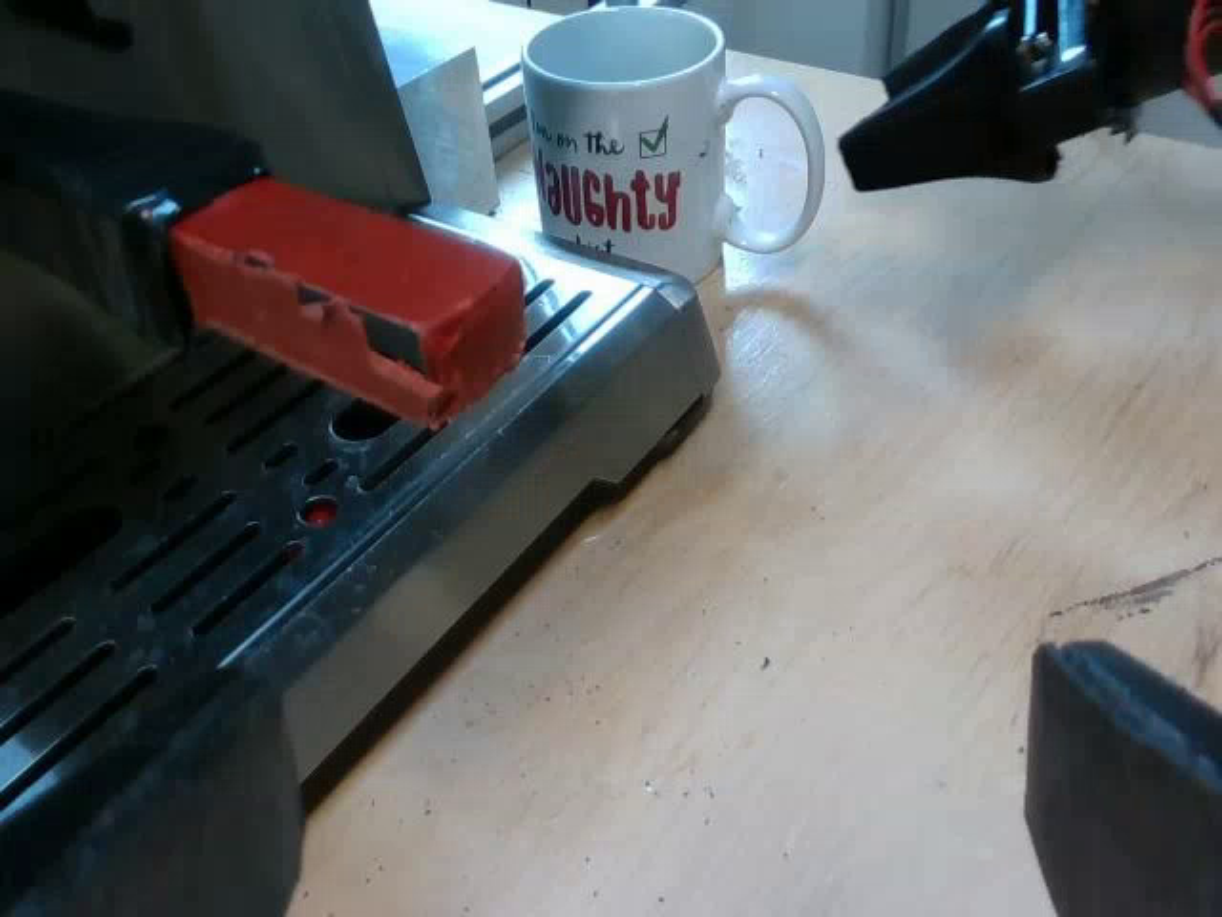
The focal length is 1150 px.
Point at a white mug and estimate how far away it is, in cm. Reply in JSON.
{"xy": [621, 134], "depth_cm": 44.4}
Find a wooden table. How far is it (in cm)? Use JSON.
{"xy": [879, 554], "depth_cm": 37.6}
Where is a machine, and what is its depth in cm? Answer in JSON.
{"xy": [268, 96], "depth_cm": 37.4}
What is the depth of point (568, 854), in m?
0.302
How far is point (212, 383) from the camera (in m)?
0.372
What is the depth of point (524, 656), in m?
0.352
